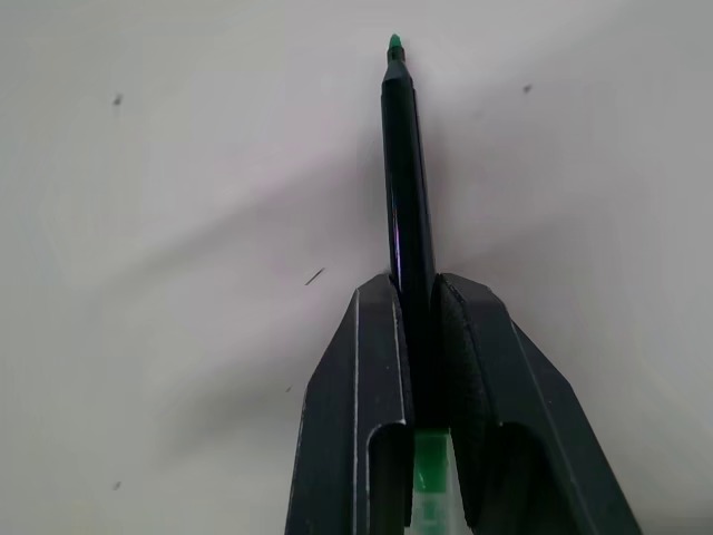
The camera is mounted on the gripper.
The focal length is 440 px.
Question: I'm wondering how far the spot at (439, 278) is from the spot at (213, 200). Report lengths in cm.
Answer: About 6.5 centimetres.

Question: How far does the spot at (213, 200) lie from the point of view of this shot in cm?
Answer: About 11.9 centimetres.

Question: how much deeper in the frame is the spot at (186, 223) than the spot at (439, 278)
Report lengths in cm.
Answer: About 2.7 centimetres.

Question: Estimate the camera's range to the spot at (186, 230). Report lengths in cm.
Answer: About 11.7 centimetres.

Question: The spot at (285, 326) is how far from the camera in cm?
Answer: About 10.9 centimetres.

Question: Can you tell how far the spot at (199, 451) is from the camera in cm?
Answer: About 10.2 centimetres.

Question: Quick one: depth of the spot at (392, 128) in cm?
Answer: About 9.5 centimetres.

